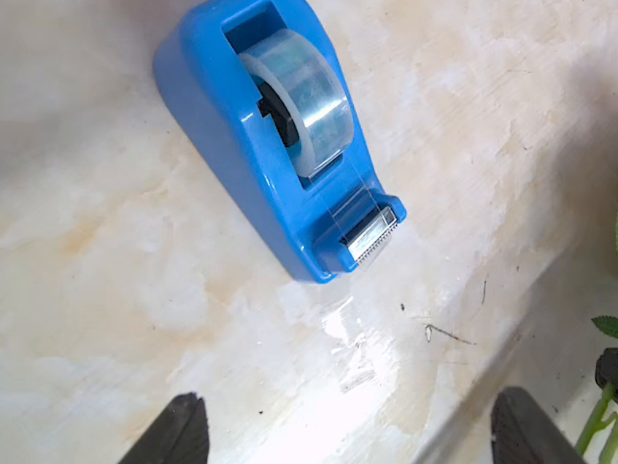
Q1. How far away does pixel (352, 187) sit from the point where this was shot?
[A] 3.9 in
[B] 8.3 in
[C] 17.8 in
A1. [B] 8.3 in

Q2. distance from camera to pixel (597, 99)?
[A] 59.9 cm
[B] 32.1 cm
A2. [B] 32.1 cm

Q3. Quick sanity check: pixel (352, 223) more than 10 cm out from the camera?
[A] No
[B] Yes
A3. [B] Yes

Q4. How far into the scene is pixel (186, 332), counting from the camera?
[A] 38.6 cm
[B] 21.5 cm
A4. [B] 21.5 cm

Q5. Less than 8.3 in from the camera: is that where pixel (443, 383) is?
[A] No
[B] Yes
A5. [A] No

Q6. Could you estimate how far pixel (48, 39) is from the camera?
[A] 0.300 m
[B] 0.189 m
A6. [B] 0.189 m

